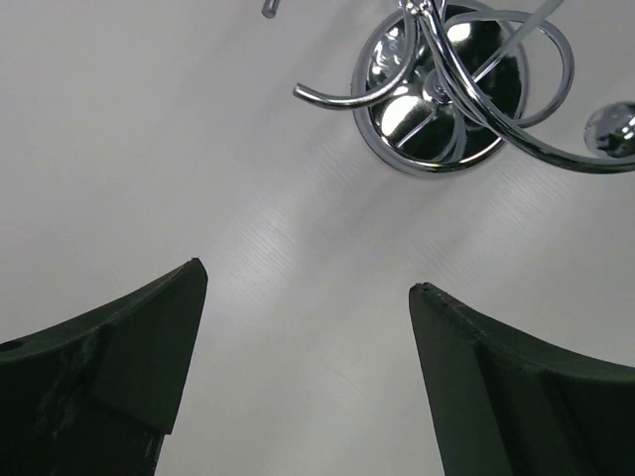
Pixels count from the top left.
[INFO] farther target (the spot at (84, 166), the spot at (519, 454)): The spot at (84, 166).
[INFO] point-to-point distance the spot at (519, 454)–the spot at (516, 183): 32 centimeters.
[INFO] the spot at (516, 183) distance from lens: 34 centimeters.
[INFO] the spot at (222, 441) depth estimate: 38 centimeters.
[INFO] the spot at (589, 46) camera depth: 33 centimeters.
[INFO] the spot at (127, 149) range from camera: 35 centimeters.
[INFO] the spot at (84, 166) to the spot at (82, 141) straight line: 2 centimeters.
